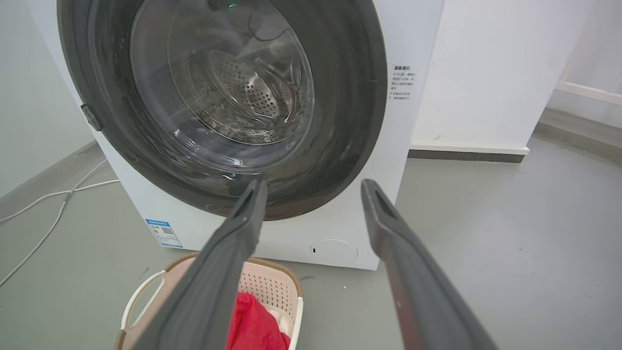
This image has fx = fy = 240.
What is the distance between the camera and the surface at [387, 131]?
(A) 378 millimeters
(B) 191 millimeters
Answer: A
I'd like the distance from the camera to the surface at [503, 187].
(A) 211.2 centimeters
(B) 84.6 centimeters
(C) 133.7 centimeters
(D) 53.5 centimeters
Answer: B
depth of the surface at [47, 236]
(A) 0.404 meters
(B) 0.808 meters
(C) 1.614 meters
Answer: B
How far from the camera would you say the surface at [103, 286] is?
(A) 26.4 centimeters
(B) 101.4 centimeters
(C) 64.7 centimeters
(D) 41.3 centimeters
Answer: C
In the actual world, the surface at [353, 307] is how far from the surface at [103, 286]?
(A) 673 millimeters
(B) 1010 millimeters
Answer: A
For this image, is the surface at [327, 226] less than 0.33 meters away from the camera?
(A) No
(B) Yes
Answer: A
